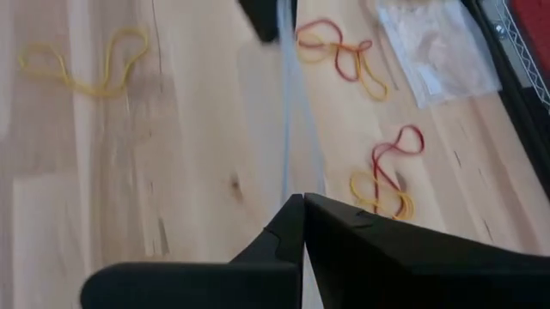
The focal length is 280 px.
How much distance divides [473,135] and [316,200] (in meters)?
0.376

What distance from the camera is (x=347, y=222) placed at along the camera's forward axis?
0.069 m

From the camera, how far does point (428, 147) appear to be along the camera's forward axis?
0.344 meters

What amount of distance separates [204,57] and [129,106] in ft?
0.303

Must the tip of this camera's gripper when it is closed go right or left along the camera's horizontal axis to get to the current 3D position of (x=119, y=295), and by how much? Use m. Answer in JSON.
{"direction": "left", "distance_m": 0.031}

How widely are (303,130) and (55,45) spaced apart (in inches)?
9.90

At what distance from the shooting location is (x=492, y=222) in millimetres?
337

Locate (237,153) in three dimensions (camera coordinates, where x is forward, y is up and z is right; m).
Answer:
(0.274, 0.003, -0.038)

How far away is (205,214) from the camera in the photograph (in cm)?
24.9

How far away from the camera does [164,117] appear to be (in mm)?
265

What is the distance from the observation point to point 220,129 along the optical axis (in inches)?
10.89

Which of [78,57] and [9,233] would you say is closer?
[9,233]

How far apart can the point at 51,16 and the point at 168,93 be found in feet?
0.429

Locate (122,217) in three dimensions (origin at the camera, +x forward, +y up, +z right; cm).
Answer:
(23.0, -5.1, -12.8)

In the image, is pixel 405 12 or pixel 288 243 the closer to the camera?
pixel 288 243

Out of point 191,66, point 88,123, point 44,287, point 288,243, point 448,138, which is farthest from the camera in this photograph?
point 448,138

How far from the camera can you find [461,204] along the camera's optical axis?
1.087 ft

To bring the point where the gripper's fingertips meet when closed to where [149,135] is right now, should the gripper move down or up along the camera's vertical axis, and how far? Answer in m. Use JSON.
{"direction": "up", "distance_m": 0.038}

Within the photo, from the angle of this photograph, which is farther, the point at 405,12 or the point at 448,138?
the point at 405,12

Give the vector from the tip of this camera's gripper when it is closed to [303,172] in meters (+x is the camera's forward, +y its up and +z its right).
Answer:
(0.179, 0.002, 0.018)

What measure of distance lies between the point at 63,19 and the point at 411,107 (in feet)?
1.296

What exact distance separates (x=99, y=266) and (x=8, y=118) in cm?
14.5

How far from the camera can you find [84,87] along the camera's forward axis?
0.252 meters

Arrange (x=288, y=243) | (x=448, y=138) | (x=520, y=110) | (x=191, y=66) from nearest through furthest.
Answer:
1. (x=288, y=243)
2. (x=191, y=66)
3. (x=448, y=138)
4. (x=520, y=110)

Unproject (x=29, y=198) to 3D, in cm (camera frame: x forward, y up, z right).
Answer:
(21.6, -3.3, -19.4)

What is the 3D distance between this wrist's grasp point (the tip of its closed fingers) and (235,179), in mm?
164

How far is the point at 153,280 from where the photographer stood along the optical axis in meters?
0.036
